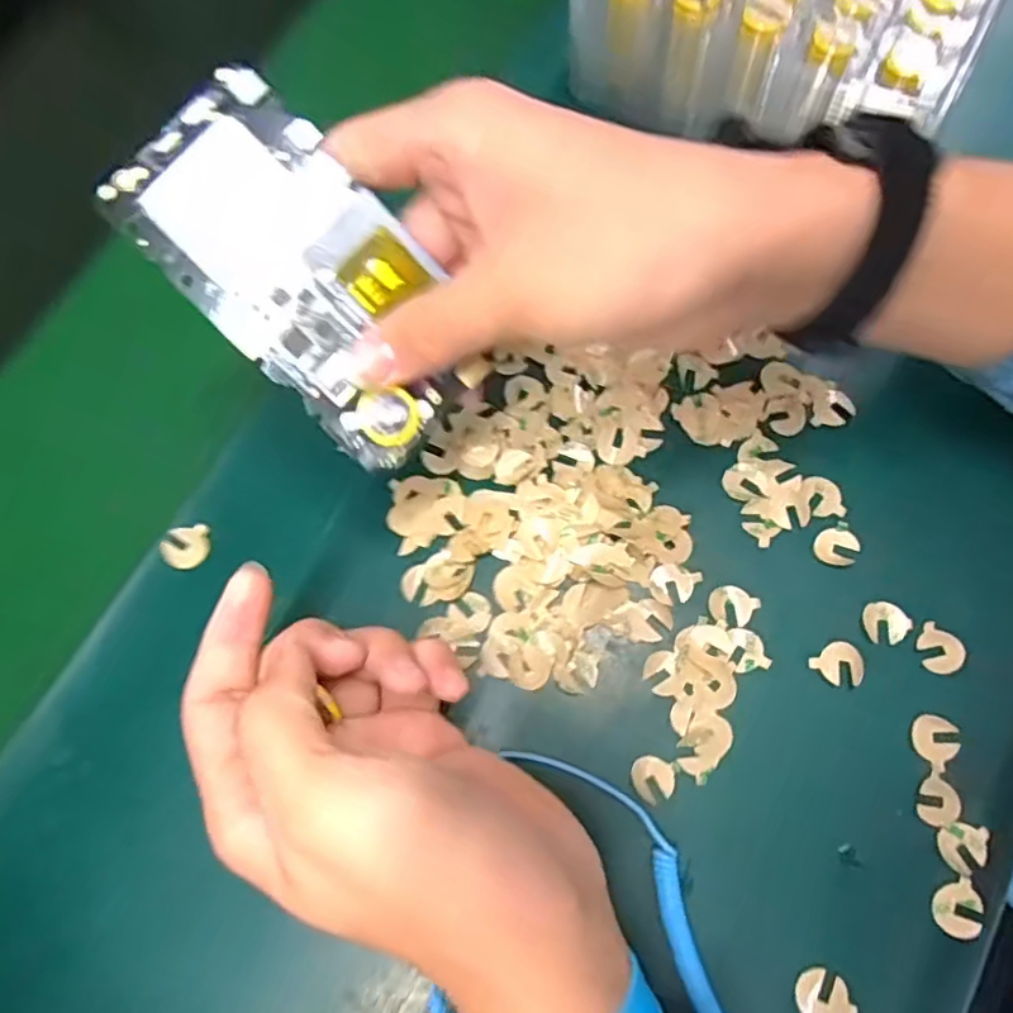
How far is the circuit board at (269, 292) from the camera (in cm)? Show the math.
Endpoints: (163, 127), (442, 406)
Physical size ≈ 13.3 cm
Size in pixels = √((442 − 163)² + (406 − 127)²) = 395 px
Focal length ≈ 740 px
Depth = focal length × physical size / size in pixels = 740 × 13.3 / 395 = 24.9 cm
